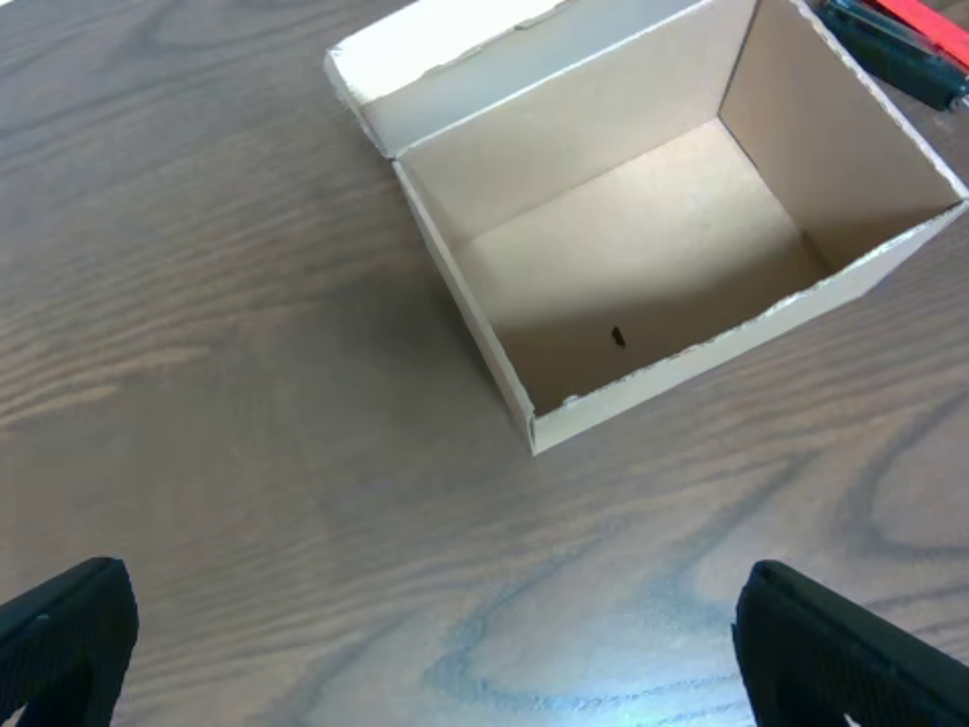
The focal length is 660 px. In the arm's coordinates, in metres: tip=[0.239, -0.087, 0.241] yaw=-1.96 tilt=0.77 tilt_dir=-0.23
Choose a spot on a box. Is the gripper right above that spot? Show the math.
Box: at (677, 182)
Going straight down, the gripper lands at: (502, 577)
Error right in the image ≈ 0.106 m
Error up in the image ≈ 0.218 m
Image right, in the arm's axes = (cos(yaw), sin(yaw)) = (cos(-1.96), sin(-1.96)) = (-0.379, -0.925)
Image up, in the arm's axes = (-sin(yaw), cos(yaw)) = (0.925, -0.379)
Move = error right × image right + error up × image up = 0.106 × (-0.379, -0.925) + 0.218 × (0.925, -0.379) = (0.161, -0.181) m
Goal = tip + move = (0.239, -0.087) + (0.161, -0.181) = (0.400, -0.268) m
Length of the move = √(0.161² + (-0.181)²) = 0.242 m
Lined up (within 0.02 m)? 0.242 ≥ 0.02, so no
